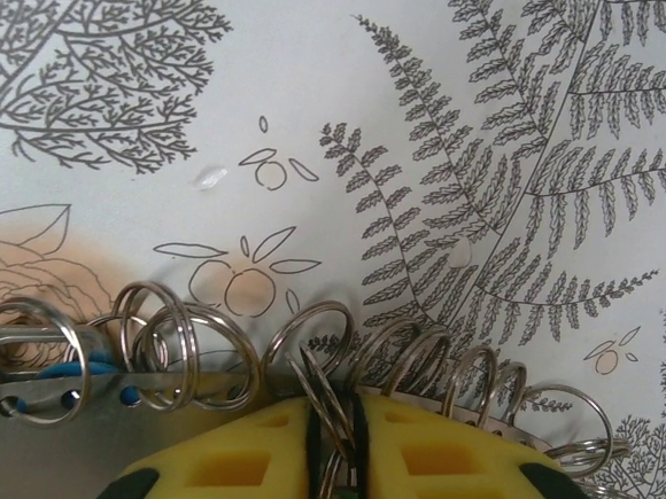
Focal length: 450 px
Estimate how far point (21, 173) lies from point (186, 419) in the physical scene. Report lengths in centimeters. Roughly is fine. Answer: about 5cm
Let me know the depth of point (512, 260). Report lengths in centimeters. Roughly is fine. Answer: about 11cm
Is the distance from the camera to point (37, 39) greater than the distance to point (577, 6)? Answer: no
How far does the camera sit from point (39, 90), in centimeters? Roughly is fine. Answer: about 8cm
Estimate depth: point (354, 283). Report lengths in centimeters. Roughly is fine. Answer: about 10cm
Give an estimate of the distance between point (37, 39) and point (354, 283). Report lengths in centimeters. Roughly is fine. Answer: about 7cm
